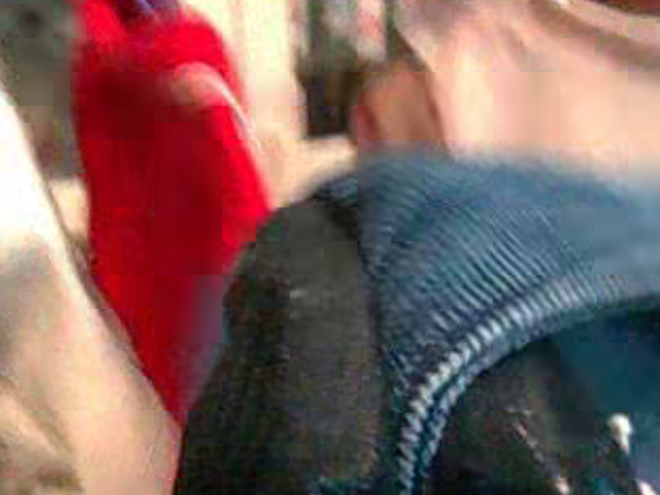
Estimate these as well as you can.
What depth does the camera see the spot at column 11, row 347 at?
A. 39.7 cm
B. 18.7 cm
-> A.
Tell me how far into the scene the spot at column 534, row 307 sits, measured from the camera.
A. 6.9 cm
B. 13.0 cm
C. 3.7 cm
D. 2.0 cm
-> A.
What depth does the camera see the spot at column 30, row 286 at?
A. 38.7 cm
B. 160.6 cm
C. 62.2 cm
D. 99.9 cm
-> A.
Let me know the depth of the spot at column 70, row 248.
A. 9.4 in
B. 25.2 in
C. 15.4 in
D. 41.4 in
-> C.
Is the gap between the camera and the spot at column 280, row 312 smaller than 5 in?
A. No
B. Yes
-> B.
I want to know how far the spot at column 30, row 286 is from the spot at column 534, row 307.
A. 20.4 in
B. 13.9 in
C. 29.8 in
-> B.
